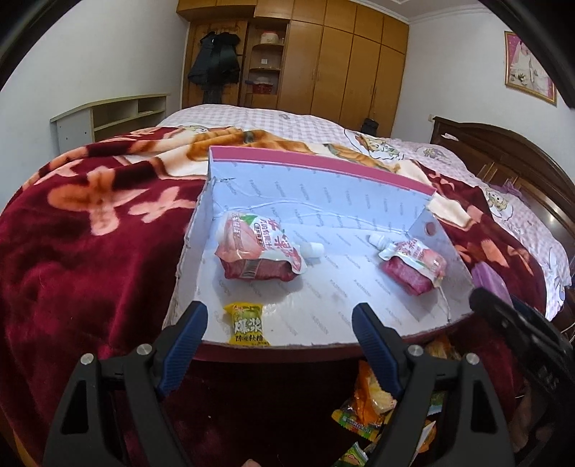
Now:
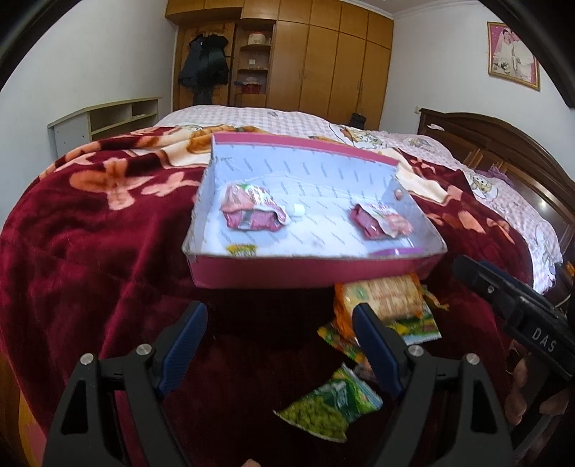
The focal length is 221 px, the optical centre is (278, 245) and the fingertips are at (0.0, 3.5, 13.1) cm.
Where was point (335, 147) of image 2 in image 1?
[364, 169]
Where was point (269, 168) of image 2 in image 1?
[281, 192]
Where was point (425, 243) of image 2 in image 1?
[458, 293]
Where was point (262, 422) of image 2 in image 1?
out of view
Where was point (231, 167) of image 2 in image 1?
[233, 189]
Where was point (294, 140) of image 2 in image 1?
[314, 160]
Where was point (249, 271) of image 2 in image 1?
[252, 355]
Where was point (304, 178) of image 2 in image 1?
[324, 206]
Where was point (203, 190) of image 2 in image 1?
[195, 228]
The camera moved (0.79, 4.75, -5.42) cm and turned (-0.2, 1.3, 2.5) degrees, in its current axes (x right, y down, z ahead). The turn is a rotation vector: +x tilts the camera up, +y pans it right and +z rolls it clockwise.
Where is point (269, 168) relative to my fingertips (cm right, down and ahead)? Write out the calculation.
In image 1: (281, 192)
Lens distortion: too large to triangulate
Depth by eye: about 28.6 cm
Right of the camera: about -1.2 cm
Down from the camera: about -10.5 cm
Offset = (right, down, depth) - fingertips = (-1.2, -10.5, 28.6) - (0.0, 3.5, 13.1) = (-1.2, -14.0, 15.5) cm
Between the fingers? no
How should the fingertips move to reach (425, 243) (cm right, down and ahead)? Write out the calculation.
In image 1: (458, 293)
Lens distortion: too large to triangulate
Depth by eye: about 24.5 cm
Right of the camera: about 19.6 cm
Down from the camera: about -0.3 cm
Offset = (right, down, depth) - fingertips = (19.6, -0.3, 24.5) - (0.0, 3.5, 13.1) = (19.6, -3.8, 11.4) cm
Between the fingers? no
